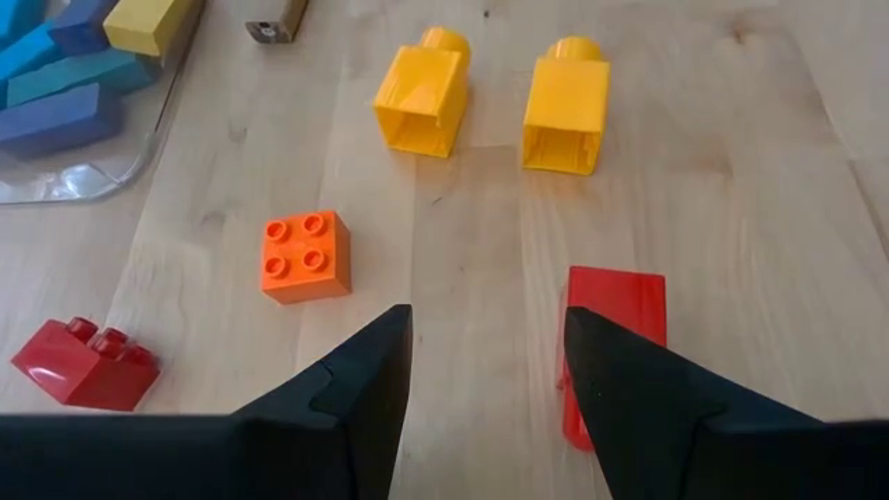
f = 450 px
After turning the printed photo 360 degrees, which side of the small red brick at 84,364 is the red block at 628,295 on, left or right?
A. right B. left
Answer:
A
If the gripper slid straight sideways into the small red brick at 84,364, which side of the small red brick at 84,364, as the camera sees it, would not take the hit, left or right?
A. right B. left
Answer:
B
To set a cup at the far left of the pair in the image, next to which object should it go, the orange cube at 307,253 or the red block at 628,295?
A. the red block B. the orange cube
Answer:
B
